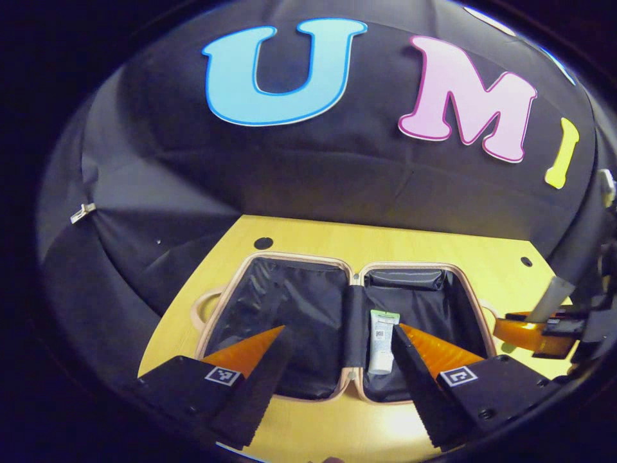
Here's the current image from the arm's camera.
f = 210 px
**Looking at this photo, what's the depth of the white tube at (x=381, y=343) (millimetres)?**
approximately 274 mm

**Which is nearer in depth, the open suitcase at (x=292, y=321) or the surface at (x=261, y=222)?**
the open suitcase at (x=292, y=321)

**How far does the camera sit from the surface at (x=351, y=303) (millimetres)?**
approximately 315 mm

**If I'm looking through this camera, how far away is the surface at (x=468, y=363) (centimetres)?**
approximately 6.2 cm

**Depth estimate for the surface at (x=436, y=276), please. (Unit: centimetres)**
approximately 36.7 cm

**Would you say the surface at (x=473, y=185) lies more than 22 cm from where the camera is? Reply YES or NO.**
YES

